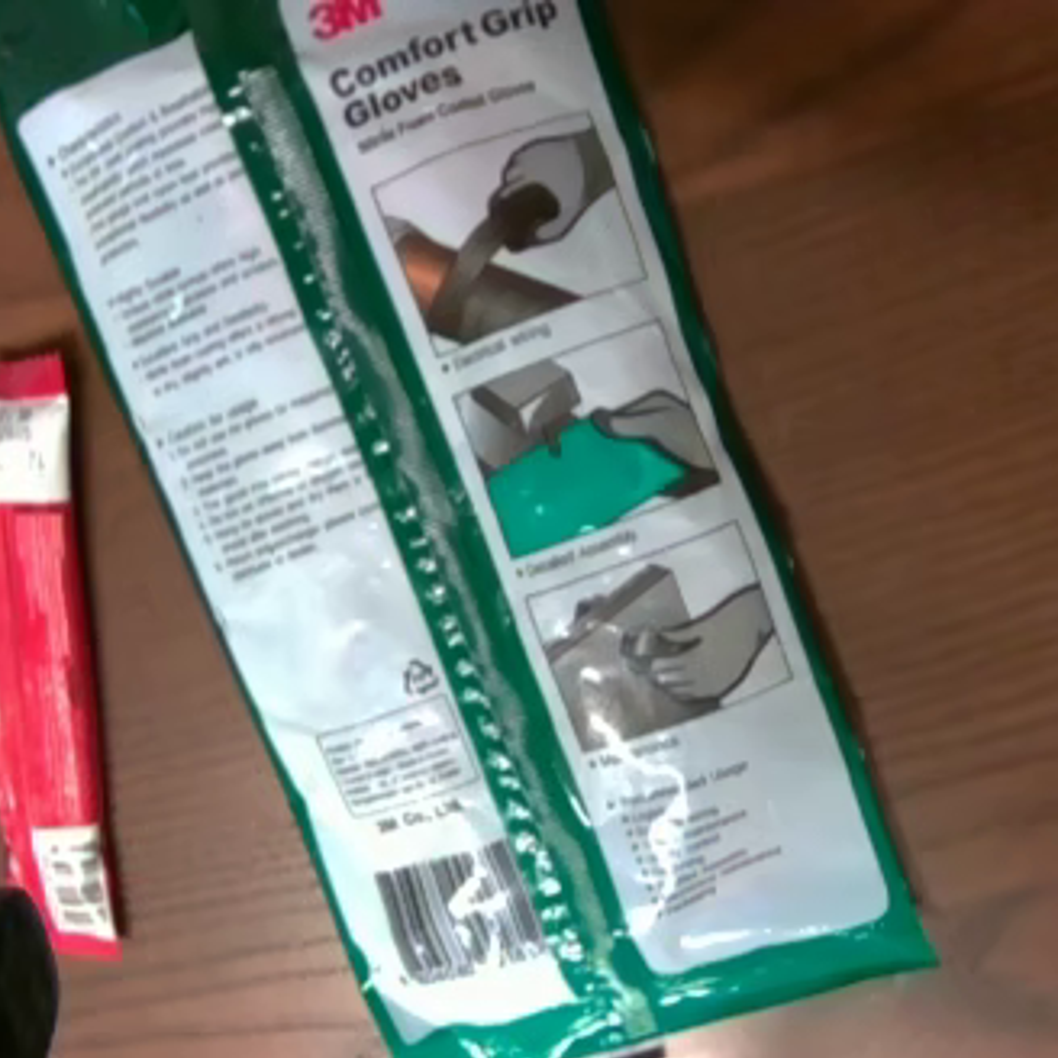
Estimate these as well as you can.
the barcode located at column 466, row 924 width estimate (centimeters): 4
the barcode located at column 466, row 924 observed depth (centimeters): 25
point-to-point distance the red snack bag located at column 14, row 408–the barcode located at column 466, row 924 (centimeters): 16
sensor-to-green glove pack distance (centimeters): 23
